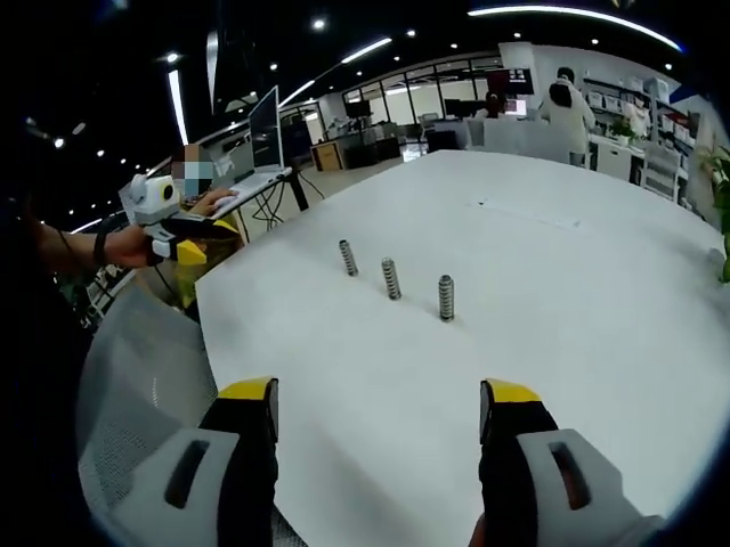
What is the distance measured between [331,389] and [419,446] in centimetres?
10.6

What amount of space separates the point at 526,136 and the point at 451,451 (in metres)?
1.256

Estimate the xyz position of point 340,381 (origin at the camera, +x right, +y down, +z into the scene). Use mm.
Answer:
(-36, 106, 232)

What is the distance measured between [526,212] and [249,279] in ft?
1.934

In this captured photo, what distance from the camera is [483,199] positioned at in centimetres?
49.5

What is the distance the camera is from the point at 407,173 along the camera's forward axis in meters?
0.791

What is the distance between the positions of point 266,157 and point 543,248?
0.746 m

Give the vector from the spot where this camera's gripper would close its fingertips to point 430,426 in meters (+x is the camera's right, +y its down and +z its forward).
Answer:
(0.043, 0.064, 0.049)

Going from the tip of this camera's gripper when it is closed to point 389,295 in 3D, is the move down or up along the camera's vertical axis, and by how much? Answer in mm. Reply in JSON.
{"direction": "up", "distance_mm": 40}

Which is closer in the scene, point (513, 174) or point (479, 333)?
point (479, 333)

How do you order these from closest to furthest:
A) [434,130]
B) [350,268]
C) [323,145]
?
[350,268], [434,130], [323,145]

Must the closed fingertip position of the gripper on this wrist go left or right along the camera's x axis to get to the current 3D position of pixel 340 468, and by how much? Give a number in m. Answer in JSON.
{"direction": "left", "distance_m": 0.034}

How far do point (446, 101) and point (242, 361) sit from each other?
588.2 centimetres

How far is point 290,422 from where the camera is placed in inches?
7.93

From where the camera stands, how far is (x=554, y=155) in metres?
0.784

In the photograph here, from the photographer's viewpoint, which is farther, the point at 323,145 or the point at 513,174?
the point at 323,145

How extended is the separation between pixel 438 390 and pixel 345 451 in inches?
4.01

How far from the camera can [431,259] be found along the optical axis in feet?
1.188

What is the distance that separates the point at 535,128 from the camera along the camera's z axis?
795 millimetres

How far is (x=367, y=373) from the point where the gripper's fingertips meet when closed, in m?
0.114

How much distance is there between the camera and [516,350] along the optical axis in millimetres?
207

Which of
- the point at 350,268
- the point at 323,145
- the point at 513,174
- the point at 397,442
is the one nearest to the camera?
the point at 397,442

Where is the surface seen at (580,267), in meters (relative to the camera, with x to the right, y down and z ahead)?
(0.303, -0.017, 0.263)

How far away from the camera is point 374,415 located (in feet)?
0.640

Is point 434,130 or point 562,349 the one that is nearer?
point 562,349

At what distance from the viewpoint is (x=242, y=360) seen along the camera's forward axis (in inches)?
11.06

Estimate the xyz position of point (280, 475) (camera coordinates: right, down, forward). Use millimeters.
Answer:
(-88, 182, 154)
